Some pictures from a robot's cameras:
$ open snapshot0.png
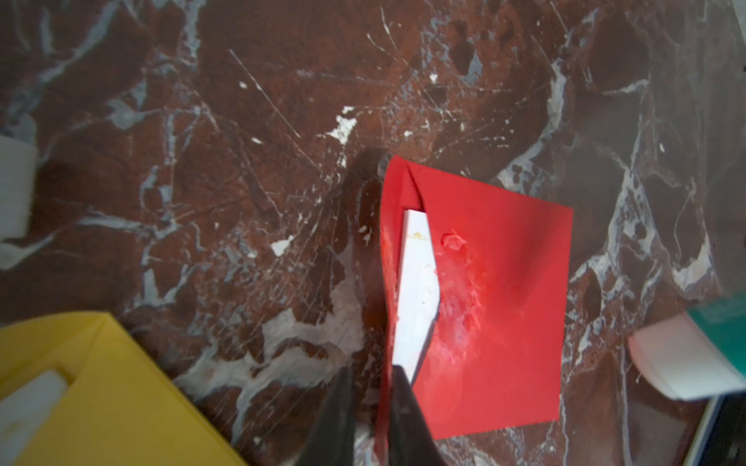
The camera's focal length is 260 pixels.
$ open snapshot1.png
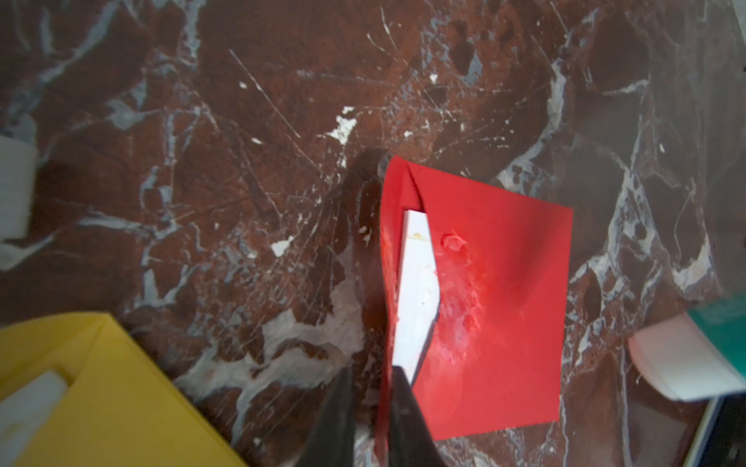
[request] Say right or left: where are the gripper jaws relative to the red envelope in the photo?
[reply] Left.
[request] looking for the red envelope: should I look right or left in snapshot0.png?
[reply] Right.
